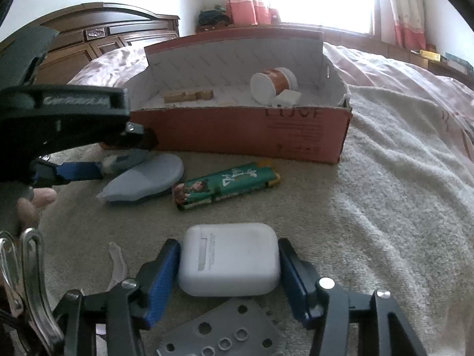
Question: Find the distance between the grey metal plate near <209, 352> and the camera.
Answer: 3.1 in.

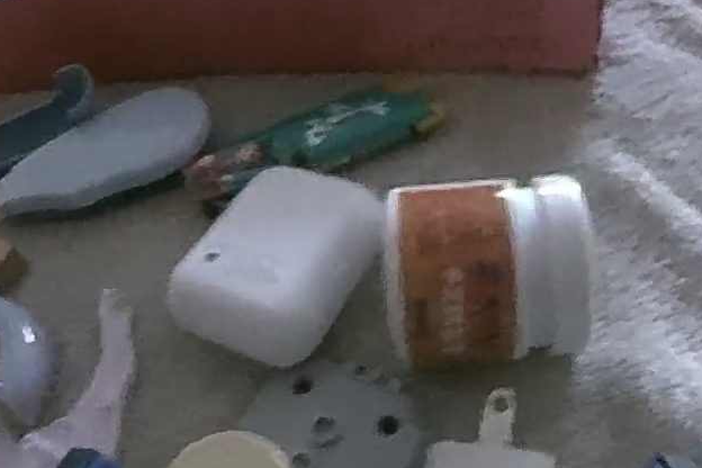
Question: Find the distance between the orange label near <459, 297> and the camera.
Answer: 5.4 in.

